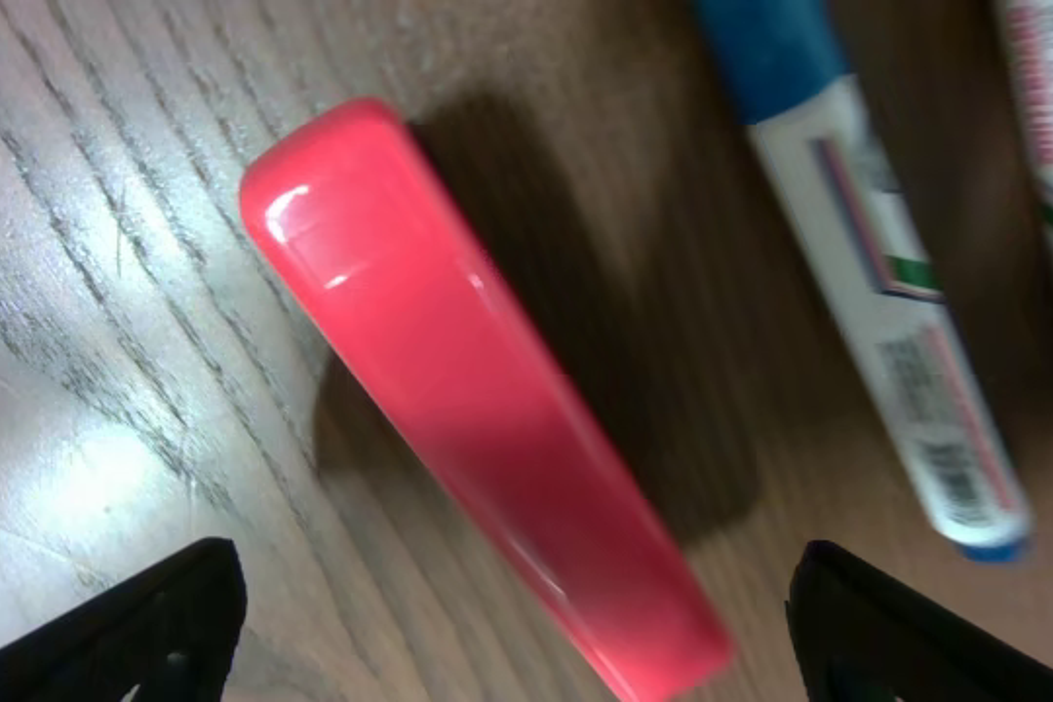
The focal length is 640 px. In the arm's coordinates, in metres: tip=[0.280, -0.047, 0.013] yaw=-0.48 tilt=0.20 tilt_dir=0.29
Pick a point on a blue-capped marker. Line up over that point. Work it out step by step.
Blue-capped marker: at (790, 78)
Spot straight below the gripper: (504, 576)
Error right in the picture ≈ 0.044 m
Error up in the picture ≈ 0.071 m
Picture right, in the arm's axes = (cos(yaw), sin(yaw)) = (cos(-0.48), sin(-0.48)) = (0.887, -0.462)
Picture up, in the arm's axes = (-sin(yaw), cos(yaw)) = (0.462, 0.887)
Move = error right · picture right + error up · picture up = 0.044 · (0.887, -0.462) + 0.071 · (0.462, 0.887) = (0.072, 0.043) m
Goal = tip + move = (0.280, -0.047) + (0.072, 0.043) = (0.352, -0.004) m
Distance to move = √(0.072² + 0.043²) = 0.084 m
Lined up already (within 0.02 m)? 0.084 ≥ 0.02, so no
